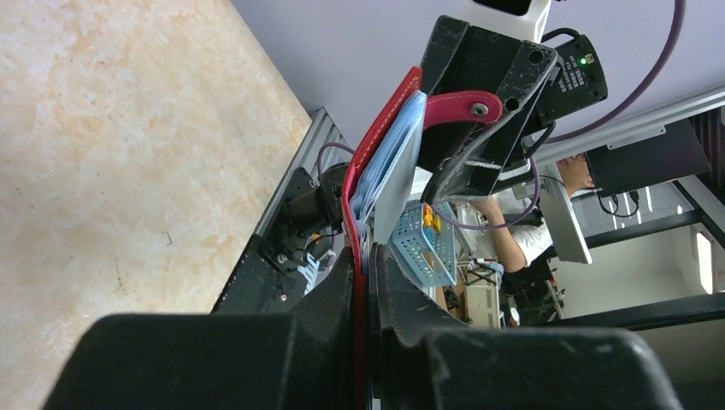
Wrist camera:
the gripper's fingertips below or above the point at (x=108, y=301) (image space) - above
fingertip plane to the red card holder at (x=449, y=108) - 92mm
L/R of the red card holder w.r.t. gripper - right
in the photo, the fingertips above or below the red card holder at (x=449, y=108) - below
